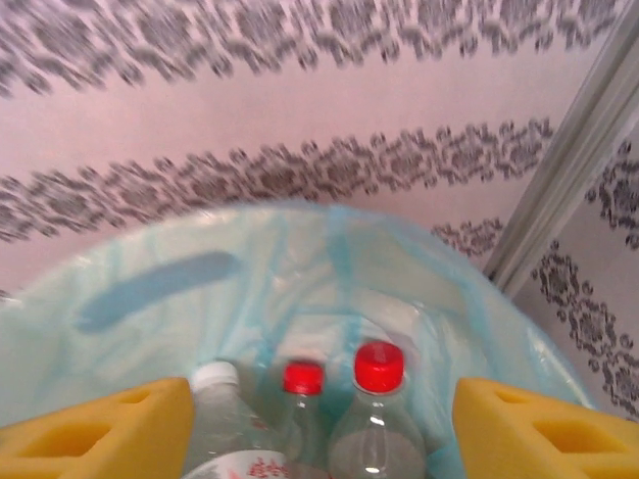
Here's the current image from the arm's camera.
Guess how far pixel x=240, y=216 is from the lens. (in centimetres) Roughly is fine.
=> 20
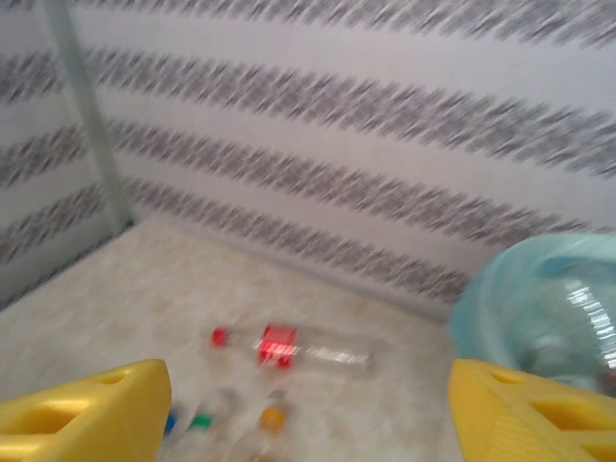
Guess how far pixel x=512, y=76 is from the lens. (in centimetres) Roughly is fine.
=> 43
